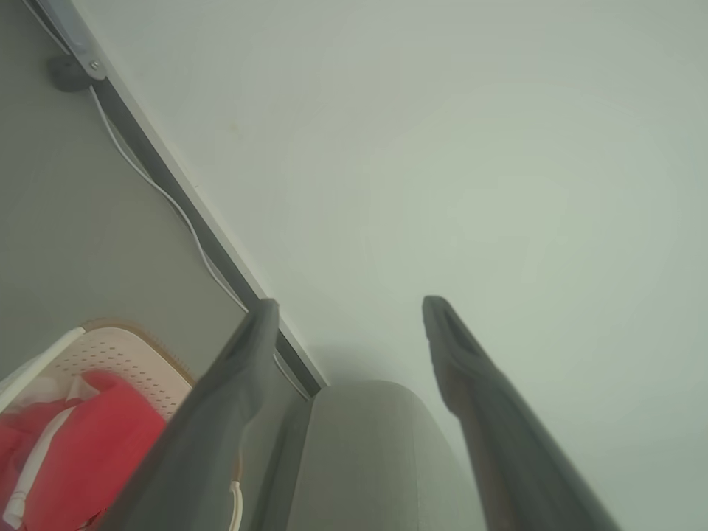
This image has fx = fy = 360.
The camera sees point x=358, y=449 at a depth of 66.7 cm.
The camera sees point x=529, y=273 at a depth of 73.8 cm.
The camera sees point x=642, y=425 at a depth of 89.4 cm.
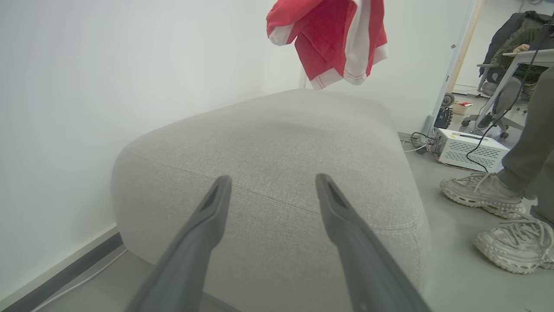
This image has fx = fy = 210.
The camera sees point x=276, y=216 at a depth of 27.1 cm.
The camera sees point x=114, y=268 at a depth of 51.6 cm.
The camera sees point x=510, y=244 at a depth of 55.6 cm.
